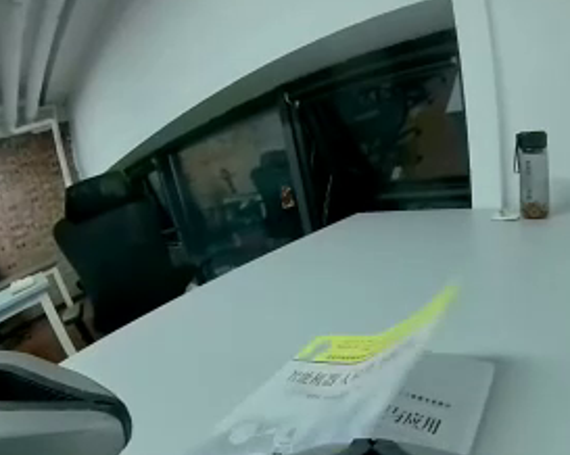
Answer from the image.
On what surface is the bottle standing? The bottle is standing on a smooth, light-coloured table.
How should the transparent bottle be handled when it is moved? It should be gripped firmly around its body and kept upright so that its contents are not disturbed.
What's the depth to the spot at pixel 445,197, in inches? 50.9 inches or so.
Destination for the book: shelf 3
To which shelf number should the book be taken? Shelf 3
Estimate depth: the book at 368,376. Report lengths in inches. Its depth is about 9.3 inches.
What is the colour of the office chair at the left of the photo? The office chair is black.
